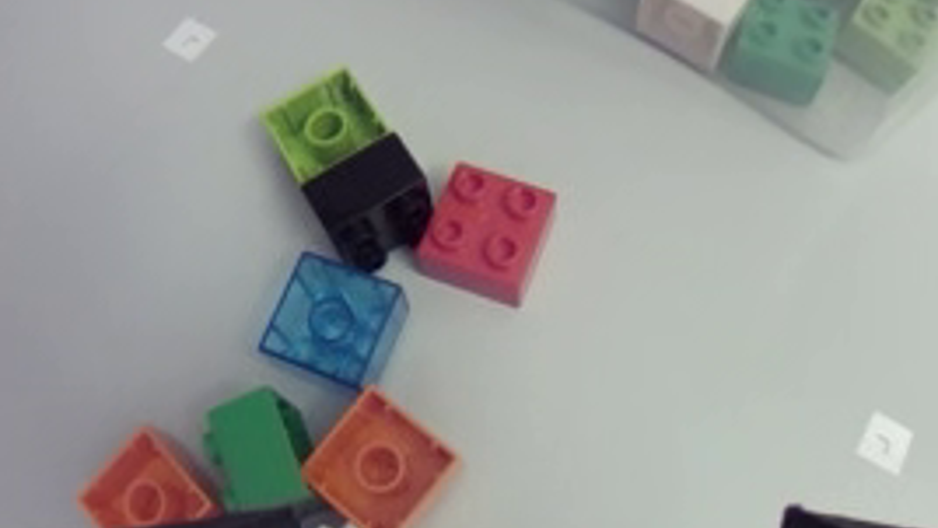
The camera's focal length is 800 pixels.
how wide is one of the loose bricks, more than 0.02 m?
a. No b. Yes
b
